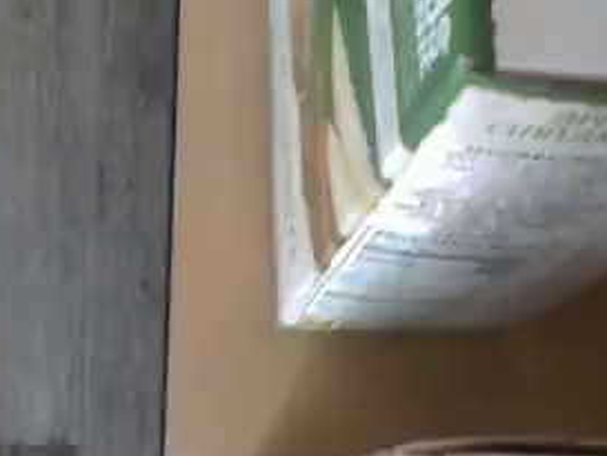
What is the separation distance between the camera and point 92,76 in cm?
45.8

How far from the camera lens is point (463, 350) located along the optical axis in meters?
0.365

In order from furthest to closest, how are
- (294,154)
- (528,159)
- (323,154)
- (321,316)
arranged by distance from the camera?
1. (321,316)
2. (294,154)
3. (323,154)
4. (528,159)

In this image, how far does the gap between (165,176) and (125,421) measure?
3.27 inches

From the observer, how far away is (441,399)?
1.184ft

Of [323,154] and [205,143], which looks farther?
[205,143]

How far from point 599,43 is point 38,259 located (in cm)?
30.2

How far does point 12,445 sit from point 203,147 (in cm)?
12.4

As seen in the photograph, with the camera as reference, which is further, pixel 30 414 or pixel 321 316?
pixel 30 414

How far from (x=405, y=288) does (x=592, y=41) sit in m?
0.131

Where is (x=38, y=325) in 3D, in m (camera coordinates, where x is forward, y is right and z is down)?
(0.436, -0.086, 0.032)

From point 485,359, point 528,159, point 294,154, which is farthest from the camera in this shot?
point 485,359

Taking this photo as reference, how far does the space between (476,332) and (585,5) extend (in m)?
0.205

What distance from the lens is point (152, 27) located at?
0.465 metres

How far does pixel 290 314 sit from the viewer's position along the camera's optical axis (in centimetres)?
34.3

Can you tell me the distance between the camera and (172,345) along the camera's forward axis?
360 mm

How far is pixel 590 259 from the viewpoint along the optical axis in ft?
0.867

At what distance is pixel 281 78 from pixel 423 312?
0.067 meters

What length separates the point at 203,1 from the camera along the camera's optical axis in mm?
382

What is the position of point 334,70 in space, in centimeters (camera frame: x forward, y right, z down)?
(25.1, 0.6, -2.9)

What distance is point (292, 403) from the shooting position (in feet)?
1.172

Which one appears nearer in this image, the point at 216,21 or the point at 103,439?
the point at 216,21

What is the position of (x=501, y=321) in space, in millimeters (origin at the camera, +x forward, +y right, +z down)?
(350, 52, 24)
